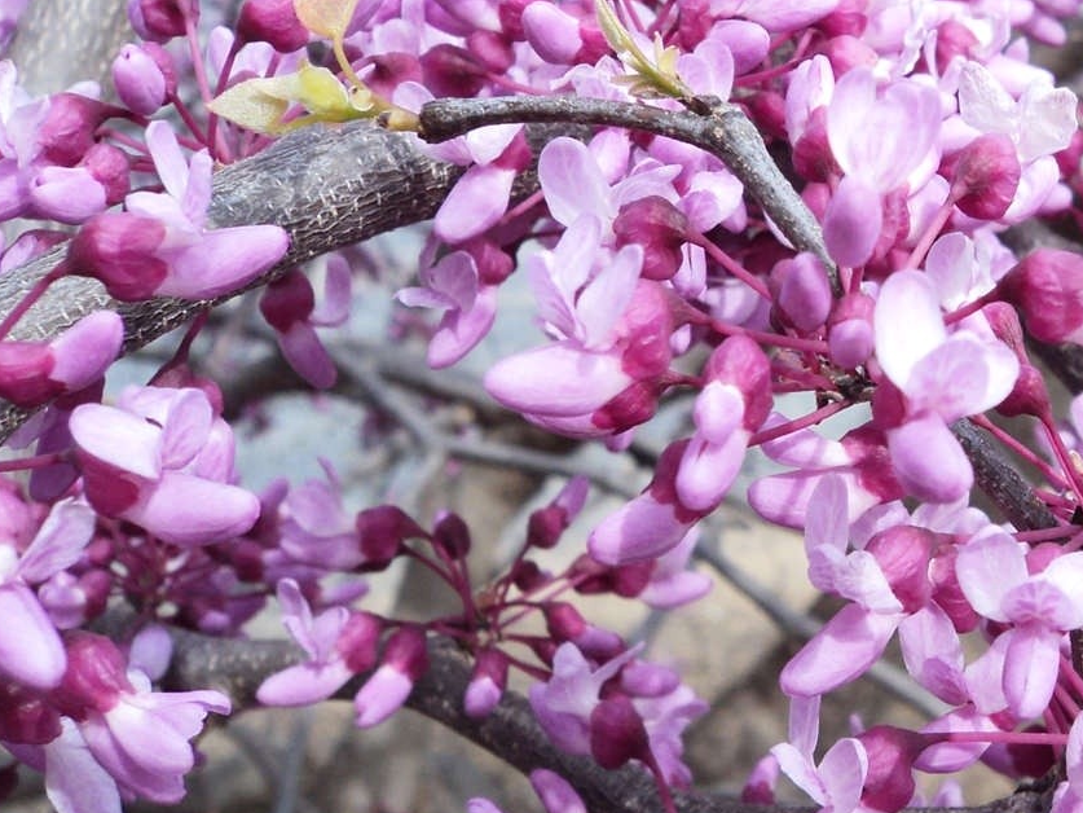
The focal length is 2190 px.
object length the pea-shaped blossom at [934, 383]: 0.5 inches
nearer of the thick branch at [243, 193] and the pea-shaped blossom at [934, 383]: the pea-shaped blossom
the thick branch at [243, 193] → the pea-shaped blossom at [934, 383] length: 1.8 inches
